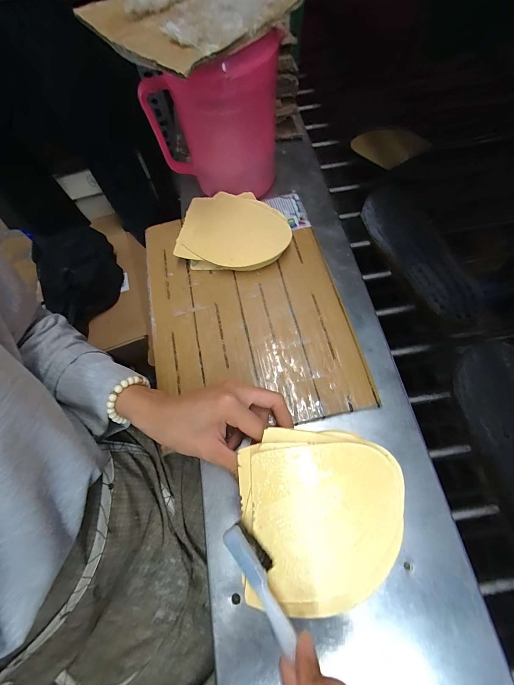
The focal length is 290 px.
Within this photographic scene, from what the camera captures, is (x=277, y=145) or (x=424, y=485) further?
(x=277, y=145)

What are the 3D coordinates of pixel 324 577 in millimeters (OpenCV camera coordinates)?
(48, 165, 201)

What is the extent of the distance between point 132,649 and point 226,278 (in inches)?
18.63

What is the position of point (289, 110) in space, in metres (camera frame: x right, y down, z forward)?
(0.053, -0.378, 0.466)

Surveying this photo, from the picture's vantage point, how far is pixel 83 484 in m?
0.245

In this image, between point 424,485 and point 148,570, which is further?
point 148,570

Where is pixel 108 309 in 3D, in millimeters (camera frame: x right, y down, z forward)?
(-317, -70, 611)

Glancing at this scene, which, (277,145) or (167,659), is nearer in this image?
(167,659)

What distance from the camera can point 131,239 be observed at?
2.254 ft

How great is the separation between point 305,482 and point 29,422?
0.668ft

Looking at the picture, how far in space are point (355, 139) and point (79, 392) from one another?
24.59 inches

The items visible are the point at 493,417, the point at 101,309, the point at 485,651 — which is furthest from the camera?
the point at 101,309

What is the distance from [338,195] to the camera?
0.533 meters

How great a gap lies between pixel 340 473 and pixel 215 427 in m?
0.111

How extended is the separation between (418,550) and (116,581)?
32.3 cm

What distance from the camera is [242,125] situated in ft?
1.162

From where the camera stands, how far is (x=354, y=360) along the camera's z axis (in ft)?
1.086

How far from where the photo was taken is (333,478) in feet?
0.730

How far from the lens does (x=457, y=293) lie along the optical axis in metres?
0.390

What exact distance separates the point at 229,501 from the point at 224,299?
0.234 metres

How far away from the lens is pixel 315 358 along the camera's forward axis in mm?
334

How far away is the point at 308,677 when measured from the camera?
0.161m

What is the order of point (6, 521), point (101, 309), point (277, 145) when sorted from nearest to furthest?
point (6, 521)
point (277, 145)
point (101, 309)
